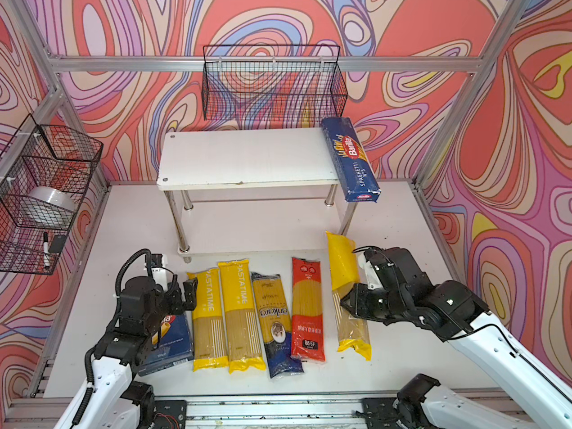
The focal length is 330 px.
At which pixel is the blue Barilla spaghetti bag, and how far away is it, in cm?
(361, 187), 69.2 cm
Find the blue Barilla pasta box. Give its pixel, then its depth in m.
(173, 343), 0.792 m
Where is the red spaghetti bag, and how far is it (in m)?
(308, 329), 0.854 m
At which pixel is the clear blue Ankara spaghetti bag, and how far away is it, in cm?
(283, 354), 81.8 cm
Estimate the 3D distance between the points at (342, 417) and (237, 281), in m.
0.418
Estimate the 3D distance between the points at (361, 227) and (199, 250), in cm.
55.0
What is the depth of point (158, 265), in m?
0.718
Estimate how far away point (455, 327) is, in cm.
47.2
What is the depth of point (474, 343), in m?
0.464
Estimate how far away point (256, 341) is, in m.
0.846
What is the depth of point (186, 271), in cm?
98.9
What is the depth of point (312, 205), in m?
1.079
